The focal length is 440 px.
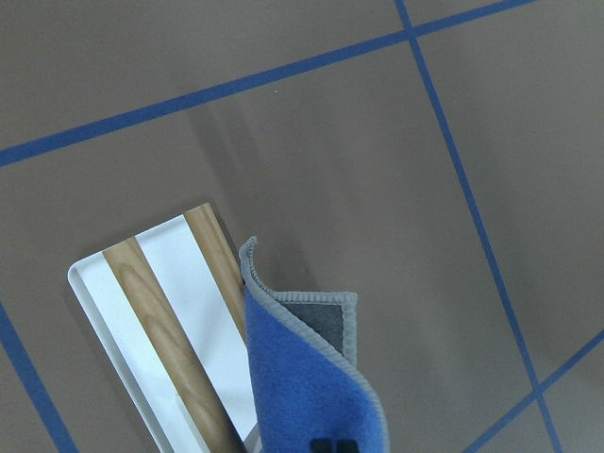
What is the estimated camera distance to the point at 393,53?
41.4 cm

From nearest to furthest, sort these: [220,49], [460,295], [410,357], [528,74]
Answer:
1. [220,49]
2. [410,357]
3. [460,295]
4. [528,74]

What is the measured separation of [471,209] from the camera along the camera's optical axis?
1.459ft

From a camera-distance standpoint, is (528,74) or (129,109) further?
(528,74)

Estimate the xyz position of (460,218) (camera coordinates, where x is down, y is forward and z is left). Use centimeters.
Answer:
(-1.1, 43.8, -15.7)

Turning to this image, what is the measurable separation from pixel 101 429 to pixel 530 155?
1.584 ft

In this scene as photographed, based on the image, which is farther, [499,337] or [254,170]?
[499,337]

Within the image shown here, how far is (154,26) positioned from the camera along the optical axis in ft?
1.072

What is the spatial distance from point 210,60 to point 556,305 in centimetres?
44.1

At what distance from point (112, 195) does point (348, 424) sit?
0.769ft

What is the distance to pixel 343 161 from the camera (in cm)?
38.8

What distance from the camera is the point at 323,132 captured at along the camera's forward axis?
0.380 m

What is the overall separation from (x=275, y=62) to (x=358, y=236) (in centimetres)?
16.4

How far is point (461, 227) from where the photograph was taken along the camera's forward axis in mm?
439

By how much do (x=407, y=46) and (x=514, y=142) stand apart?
16.1cm

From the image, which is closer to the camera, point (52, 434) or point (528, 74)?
point (52, 434)

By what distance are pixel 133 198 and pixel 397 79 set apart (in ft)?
0.859

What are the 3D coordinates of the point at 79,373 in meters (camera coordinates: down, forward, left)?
(0.098, 0.298, 0.151)

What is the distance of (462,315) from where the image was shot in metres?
0.435

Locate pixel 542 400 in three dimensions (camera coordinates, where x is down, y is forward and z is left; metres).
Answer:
(0.187, 0.475, -0.260)

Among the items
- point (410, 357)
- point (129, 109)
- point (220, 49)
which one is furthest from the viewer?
point (410, 357)

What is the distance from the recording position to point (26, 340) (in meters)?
0.286

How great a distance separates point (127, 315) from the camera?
0.310 m
